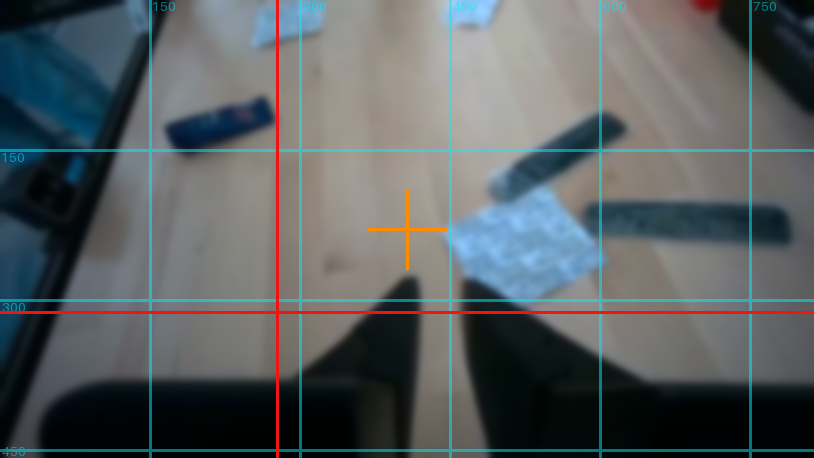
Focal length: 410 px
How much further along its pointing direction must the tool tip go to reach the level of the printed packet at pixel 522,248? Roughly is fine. around 0.18m
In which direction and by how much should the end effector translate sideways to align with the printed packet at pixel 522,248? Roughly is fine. 0.07m right
